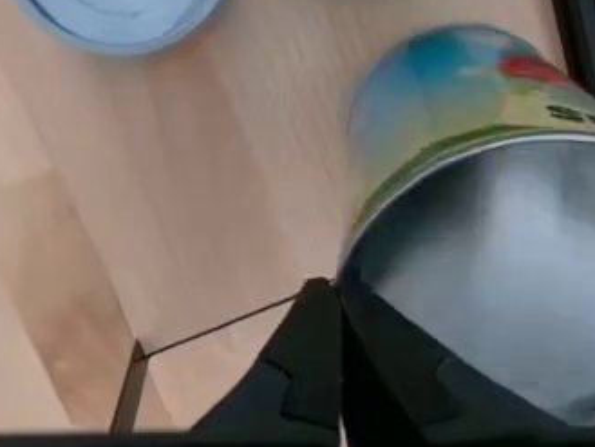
Which has the larger depth value, the spot at (293, 306) or the spot at (270, 91)?
(A) the spot at (270, 91)
(B) the spot at (293, 306)

(A) the spot at (270, 91)

I want to know how far the spot at (151, 15) is from the spot at (270, 91).
(A) 0.069 meters
(B) 0.036 meters

(A) 0.069 meters

how far is the spot at (174, 120) from the spot at (310, 326) in real life
(A) 0.038 meters
(B) 0.019 meters
(C) 0.077 meters
(D) 0.156 meters

(D) 0.156 meters

Check whether the distance from the camera to the spot at (310, 326) exceeds 0.2 meters.
(A) Yes
(B) No

(B) No

How much farther from the viewer is the spot at (174, 120) than the spot at (151, 15)?
(A) 0.097 meters
(B) 0.059 meters

(B) 0.059 meters

Is the spot at (152, 247) or the spot at (579, 351) the nearer one?
(A) the spot at (152, 247)
(B) the spot at (579, 351)

(B) the spot at (579, 351)

